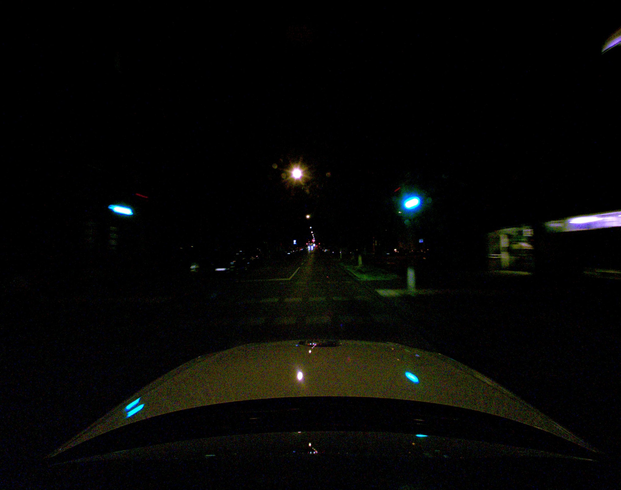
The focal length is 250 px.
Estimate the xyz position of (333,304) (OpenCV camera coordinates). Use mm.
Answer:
(596, 1543, 6532)

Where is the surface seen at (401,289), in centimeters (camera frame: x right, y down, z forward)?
(304, 146, 826)

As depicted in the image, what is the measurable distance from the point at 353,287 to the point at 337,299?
7.32ft

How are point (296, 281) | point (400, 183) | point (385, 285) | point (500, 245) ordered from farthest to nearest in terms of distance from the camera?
point (500, 245) → point (296, 281) → point (385, 285) → point (400, 183)

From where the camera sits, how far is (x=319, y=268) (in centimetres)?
1848

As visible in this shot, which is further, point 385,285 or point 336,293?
point 385,285

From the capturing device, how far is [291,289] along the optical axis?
9187 millimetres

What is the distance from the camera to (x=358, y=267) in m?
16.4

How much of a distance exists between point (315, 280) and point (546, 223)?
33.3ft

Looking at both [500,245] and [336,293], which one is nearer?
[336,293]

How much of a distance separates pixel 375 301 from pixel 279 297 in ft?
9.46

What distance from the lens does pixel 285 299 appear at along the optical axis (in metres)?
7.37

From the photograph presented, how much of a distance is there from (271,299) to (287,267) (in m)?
12.5

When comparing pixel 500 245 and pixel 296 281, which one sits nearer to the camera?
pixel 296 281

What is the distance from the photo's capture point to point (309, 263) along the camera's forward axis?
976 inches

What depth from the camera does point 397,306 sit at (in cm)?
607

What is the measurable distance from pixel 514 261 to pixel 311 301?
12.1 m

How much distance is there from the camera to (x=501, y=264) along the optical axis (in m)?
13.5

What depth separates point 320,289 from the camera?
8884 mm

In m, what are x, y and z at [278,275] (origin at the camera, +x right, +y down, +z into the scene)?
(-1.80, 1.70, 13.94)

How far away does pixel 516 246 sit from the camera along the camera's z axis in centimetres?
1446

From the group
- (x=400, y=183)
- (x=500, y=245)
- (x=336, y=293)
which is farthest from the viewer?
(x=500, y=245)

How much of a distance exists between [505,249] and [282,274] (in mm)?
12515
